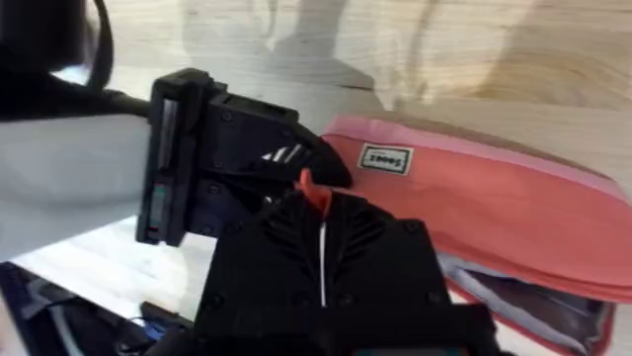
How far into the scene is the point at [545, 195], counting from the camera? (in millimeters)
219 mm
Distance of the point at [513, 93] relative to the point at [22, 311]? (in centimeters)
156.8 cm
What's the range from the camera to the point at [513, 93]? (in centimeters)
24.8 cm
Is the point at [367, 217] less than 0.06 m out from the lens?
no
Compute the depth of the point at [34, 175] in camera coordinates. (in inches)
5.8 in
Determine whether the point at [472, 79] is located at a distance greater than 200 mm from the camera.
yes
